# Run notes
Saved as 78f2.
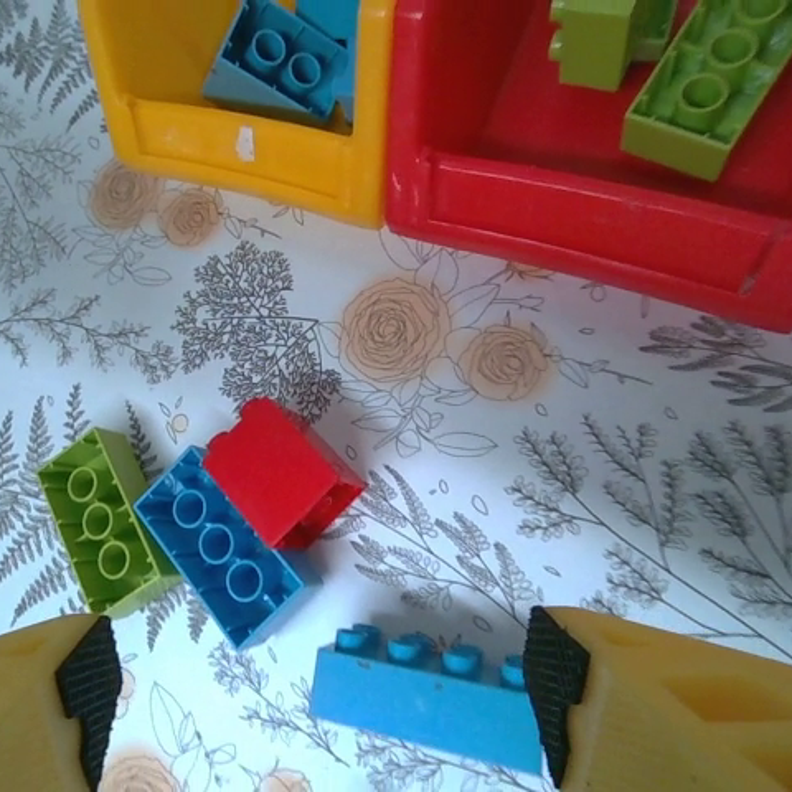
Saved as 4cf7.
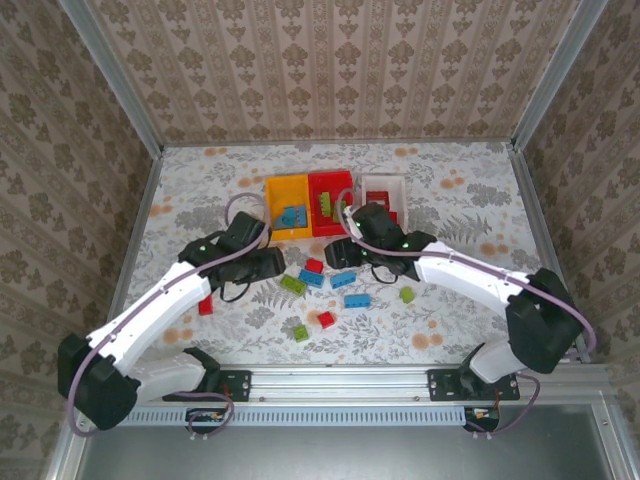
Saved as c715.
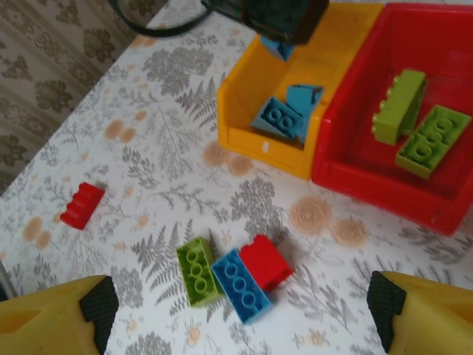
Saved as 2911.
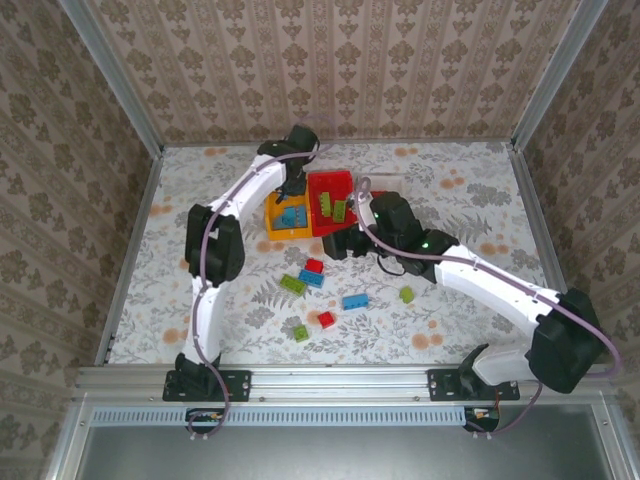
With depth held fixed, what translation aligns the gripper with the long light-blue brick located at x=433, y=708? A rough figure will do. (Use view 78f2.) 31mm right, 77mm down
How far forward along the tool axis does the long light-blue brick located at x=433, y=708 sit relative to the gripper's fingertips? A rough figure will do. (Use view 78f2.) 51mm
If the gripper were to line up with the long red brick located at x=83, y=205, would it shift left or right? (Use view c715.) Left
